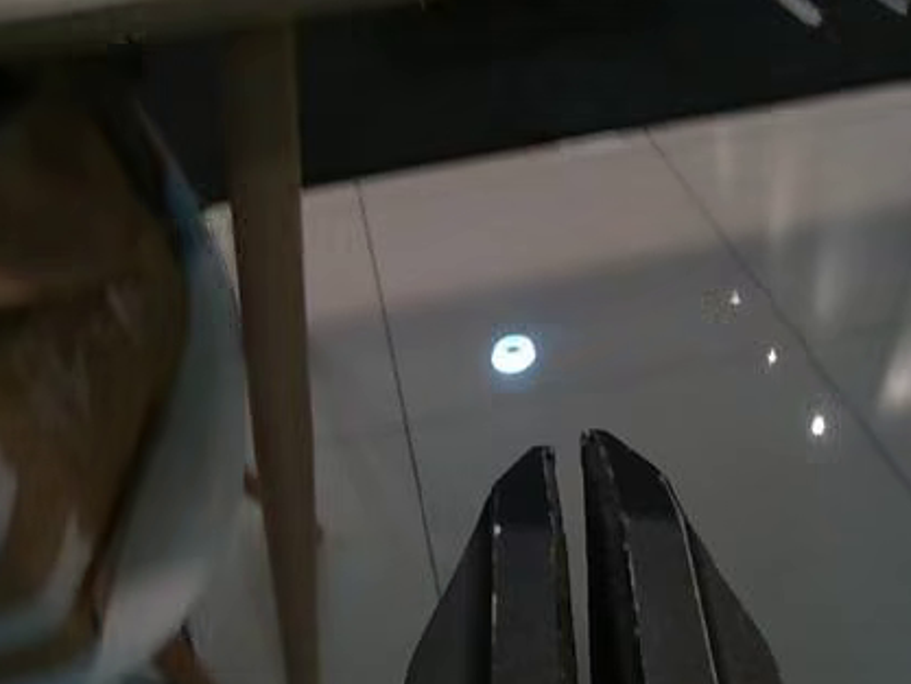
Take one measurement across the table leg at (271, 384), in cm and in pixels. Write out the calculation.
Actual size ≈ 4.3 cm
Endpoints: (250, 386), (309, 383)
Apparent size = √((309 - 250)² + (386 - 383)²) = 59 px
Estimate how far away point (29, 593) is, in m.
0.418
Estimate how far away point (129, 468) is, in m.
0.548
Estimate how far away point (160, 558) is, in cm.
54.7
